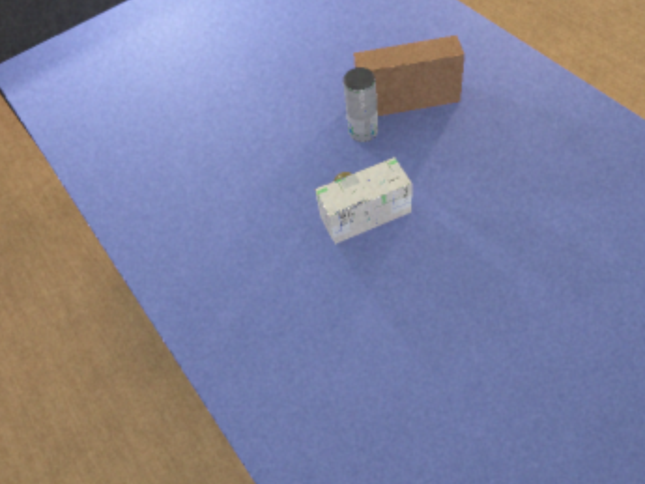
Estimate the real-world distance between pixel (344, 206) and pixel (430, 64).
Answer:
12.2 inches.
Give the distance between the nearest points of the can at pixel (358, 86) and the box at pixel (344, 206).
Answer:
4.4 inches.
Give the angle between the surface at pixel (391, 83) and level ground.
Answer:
90 degrees.
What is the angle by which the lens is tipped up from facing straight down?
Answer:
33 degrees.
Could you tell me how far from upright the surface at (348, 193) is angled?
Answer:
90 degrees.
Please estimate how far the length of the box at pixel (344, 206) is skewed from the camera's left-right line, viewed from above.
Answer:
23 degrees.
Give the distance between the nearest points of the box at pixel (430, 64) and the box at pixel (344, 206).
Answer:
6.5 inches.
